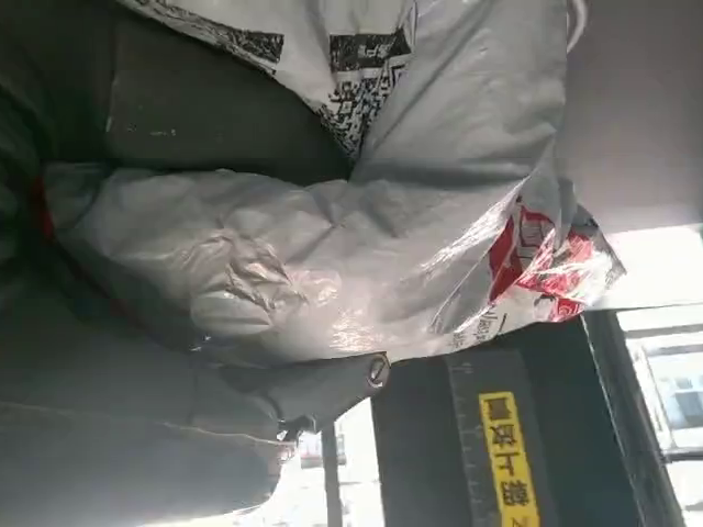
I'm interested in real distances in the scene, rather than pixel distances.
How far do you reckon pixel (548, 404) is from pixel (601, 468)? Roughly is fine.

2 inches

How far do you reckon pixel (420, 381) is from pixel (612, 493)? Roughly is fine.

5 inches

How far do you reckon pixel (449, 479) is from pixel (535, 400)? Roughly is fine.

3 inches

Pixel (449, 479) — depth? Roughly is fine.

11 inches

If I'm looking through this camera, how far away is pixel (601, 468)? Roughly is fine.

11 inches

